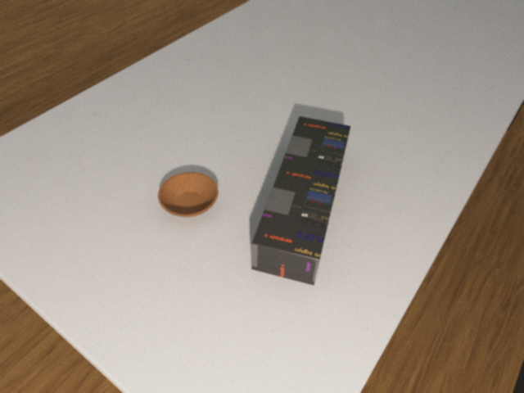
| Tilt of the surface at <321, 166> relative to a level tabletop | 0° |
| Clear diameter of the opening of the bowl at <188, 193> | 76 millimeters |
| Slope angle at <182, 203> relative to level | 0° |
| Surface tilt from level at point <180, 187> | 44° |
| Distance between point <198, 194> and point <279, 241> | 171 millimeters |
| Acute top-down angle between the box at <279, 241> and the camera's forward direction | 15° |
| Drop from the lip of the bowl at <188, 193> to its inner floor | 20 millimeters |
